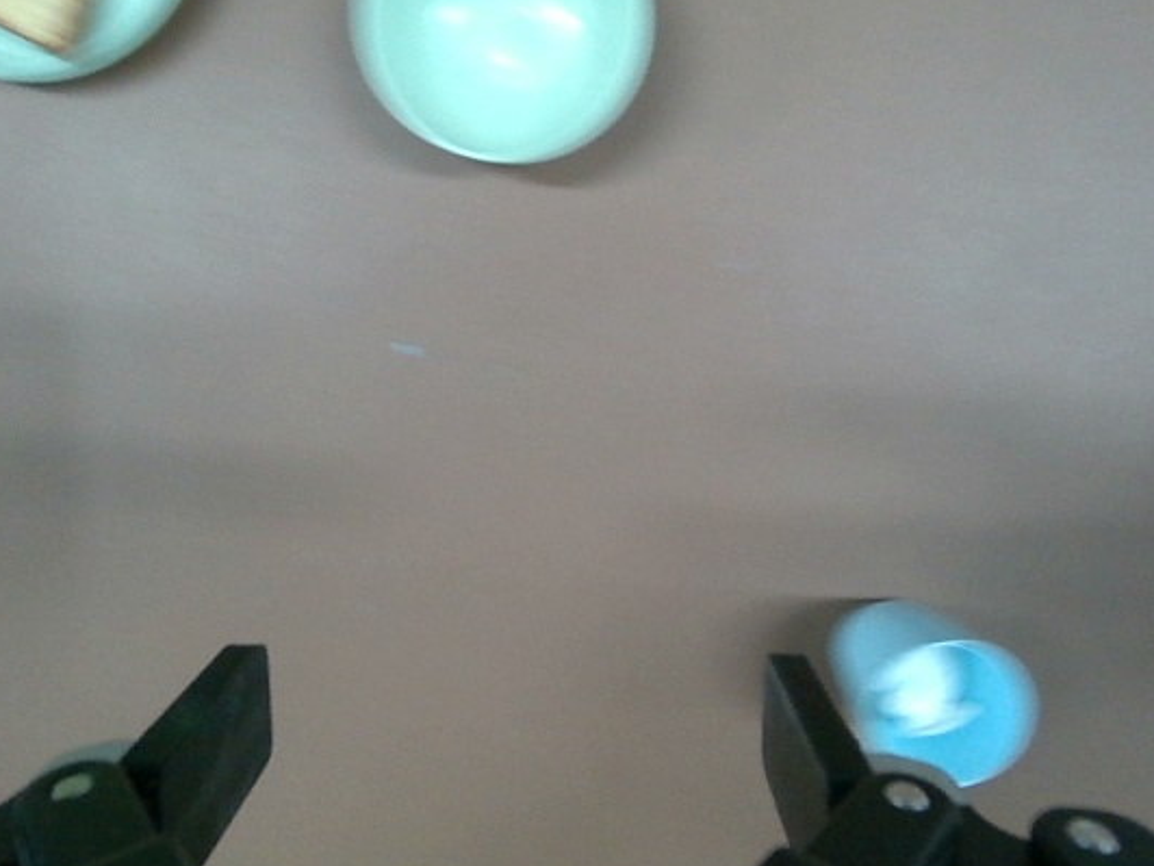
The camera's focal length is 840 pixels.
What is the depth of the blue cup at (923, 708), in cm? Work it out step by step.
Actual span ~ 7.2 cm
Endpoints: (906, 756), (954, 623)
Span in pixels = sqrt((954 - 906)**2 + (756 - 623)**2) = 141 px
Distance from the camera = focal length * actual span / span in pixels = 840 * 7.2 / 141 = 42.9 cm
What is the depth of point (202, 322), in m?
0.47
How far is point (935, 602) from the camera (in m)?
0.48
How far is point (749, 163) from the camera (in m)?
0.46
